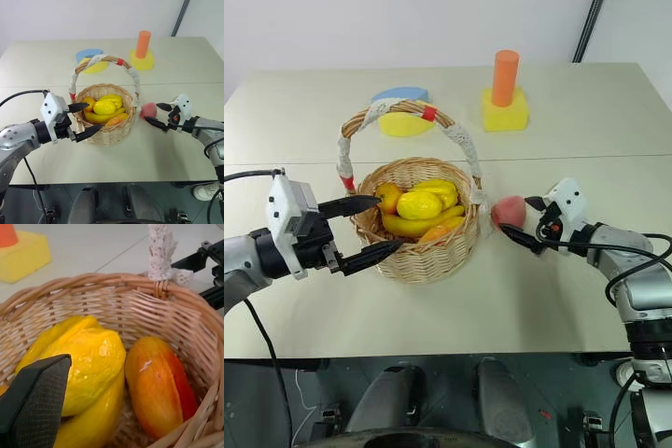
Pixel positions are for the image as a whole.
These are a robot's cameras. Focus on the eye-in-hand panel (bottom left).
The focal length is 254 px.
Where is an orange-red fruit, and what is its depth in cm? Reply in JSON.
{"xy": [159, 386], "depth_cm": 18.5}
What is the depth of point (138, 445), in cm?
20.6
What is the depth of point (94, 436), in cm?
18.6
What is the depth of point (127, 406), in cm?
22.9
